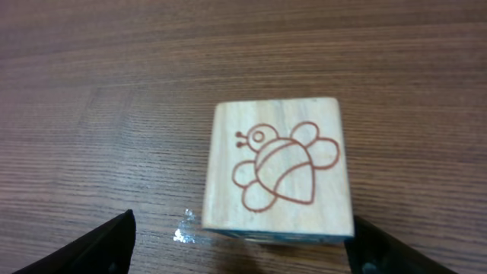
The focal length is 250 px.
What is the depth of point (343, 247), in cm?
12.1
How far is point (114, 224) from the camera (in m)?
0.08
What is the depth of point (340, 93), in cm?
16.0
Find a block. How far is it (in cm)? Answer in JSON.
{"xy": [278, 202], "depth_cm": 5.3}
